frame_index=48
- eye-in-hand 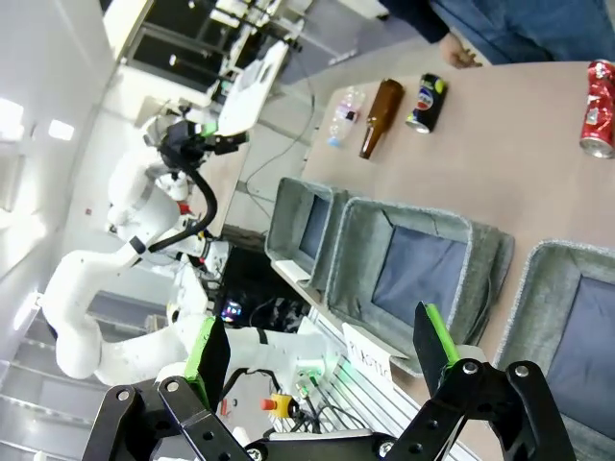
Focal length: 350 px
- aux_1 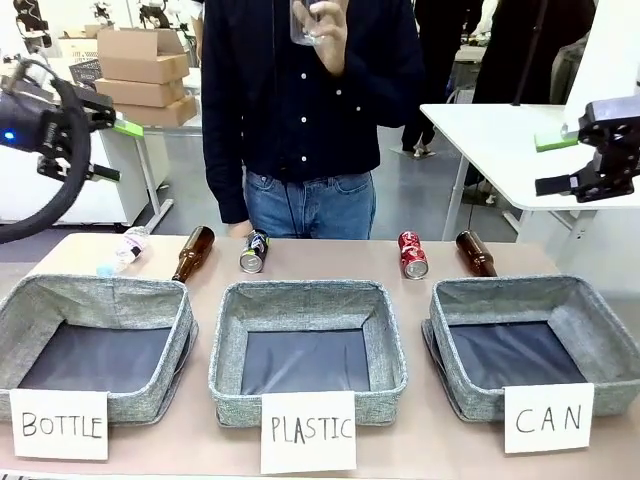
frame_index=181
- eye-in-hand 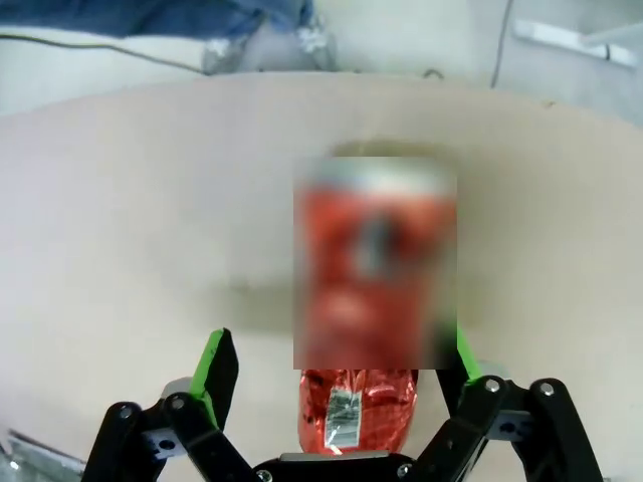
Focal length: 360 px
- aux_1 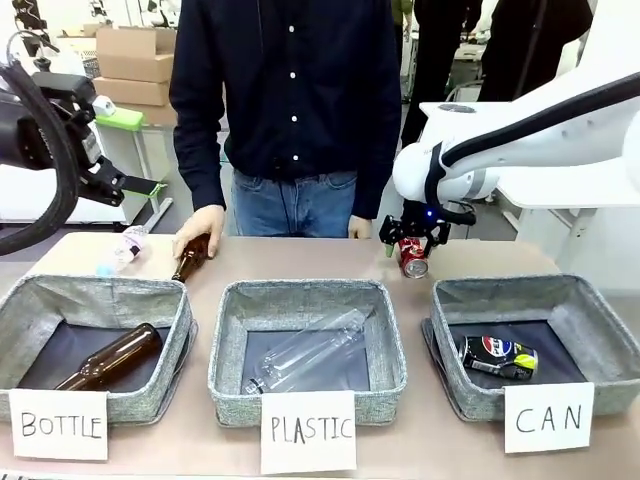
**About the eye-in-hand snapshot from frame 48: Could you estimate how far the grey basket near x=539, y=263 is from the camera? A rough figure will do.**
Roughly 0.3 m from the viewpoint.

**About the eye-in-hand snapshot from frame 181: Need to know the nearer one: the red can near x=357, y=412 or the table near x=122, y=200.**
The red can sits closer.

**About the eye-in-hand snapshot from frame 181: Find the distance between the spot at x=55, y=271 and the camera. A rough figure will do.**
About 0.2 m.

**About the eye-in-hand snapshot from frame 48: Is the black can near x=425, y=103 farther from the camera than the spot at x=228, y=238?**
No

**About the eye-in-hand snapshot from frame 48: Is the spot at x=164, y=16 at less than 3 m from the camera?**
No

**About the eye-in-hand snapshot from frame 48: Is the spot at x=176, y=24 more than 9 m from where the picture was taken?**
No

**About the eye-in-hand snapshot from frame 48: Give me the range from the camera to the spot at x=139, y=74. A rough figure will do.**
That's 4.9 m.

